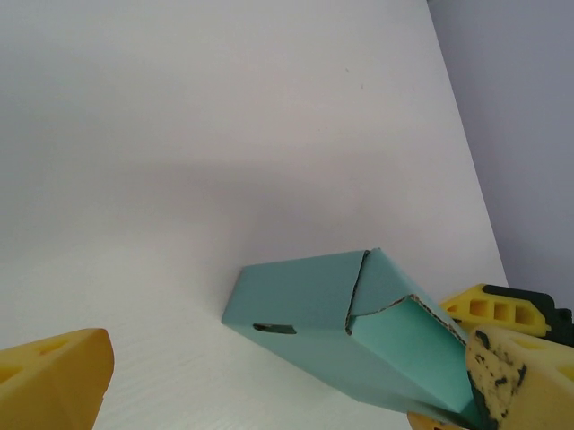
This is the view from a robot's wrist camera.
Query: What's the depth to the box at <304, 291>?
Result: The box at <304, 291> sits about 17.9 cm away.
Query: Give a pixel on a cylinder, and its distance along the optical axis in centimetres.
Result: The camera can't see the cylinder from here.
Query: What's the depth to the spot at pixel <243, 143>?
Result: Its depth is about 26.5 cm.
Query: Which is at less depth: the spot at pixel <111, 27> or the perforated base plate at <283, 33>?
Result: I'd need a view that shows the perforated base plate, and this one doesn't.
